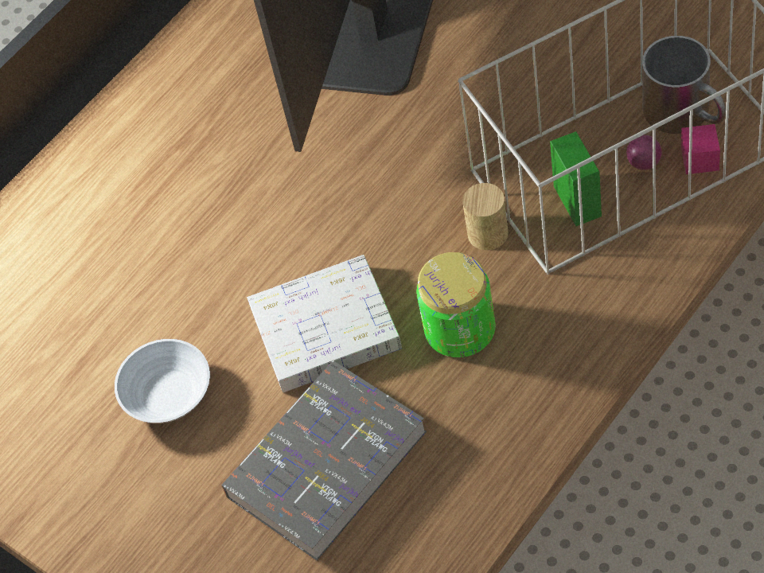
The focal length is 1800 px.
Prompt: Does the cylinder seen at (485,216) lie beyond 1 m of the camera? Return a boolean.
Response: true

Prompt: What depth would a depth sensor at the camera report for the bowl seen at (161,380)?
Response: 2.12 m

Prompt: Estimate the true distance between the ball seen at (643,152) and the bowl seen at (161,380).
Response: 0.64 m

